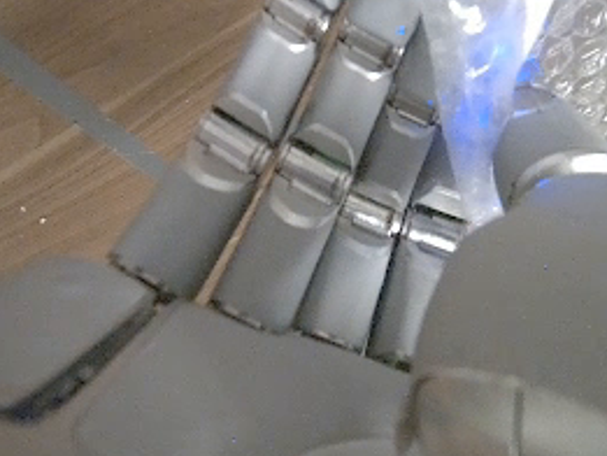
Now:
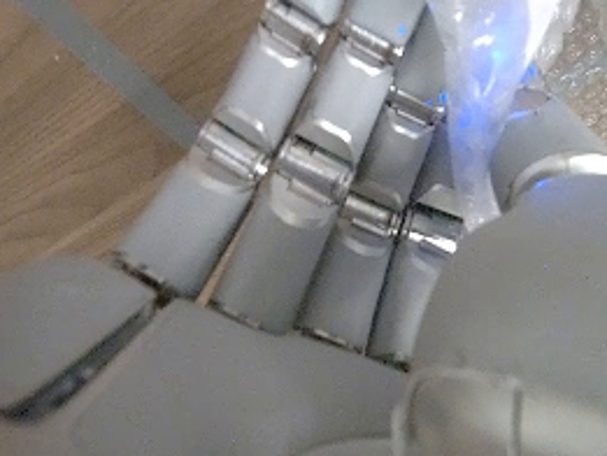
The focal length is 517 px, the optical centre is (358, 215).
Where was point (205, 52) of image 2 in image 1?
[87, 34]
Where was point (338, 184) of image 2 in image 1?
moved
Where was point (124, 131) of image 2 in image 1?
[6, 105]
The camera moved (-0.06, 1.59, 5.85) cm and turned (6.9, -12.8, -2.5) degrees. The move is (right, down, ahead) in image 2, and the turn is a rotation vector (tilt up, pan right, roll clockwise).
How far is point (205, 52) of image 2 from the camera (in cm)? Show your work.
Same point in image 1: (87, 34)
Lens distortion: small, but non-square pixels can throw off triangulation
Depth ≈ 26.2 cm
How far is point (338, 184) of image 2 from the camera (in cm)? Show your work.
Same point in image 1: it moved, so can't triangulate
Depth ≈ 10.9 cm
